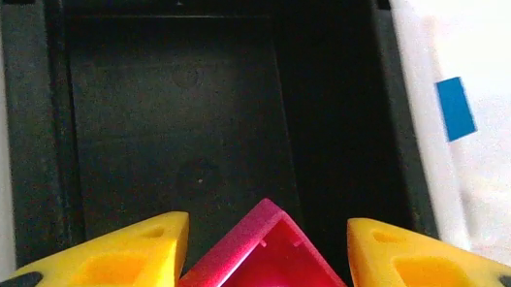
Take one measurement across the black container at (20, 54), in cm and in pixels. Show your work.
Actual span ≈ 11.8 cm
Edge pixels: (4, 65), (405, 87)
Span in the image = √((405 − 4)² + (87 − 65)²) = 402 px
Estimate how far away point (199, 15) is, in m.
0.187
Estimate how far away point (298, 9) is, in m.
0.173
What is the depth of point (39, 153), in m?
0.086
